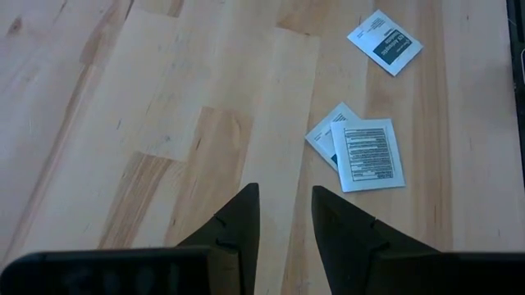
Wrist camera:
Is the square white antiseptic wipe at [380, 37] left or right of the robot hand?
Pretty sure it's right.

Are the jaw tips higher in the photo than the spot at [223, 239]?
Yes.

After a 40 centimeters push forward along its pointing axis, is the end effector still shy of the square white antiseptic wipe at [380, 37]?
No

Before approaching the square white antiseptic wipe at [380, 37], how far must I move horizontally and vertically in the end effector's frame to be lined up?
It's 9.8 centimeters to the right and 7.0 centimeters up.

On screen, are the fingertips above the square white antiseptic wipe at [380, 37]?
No.

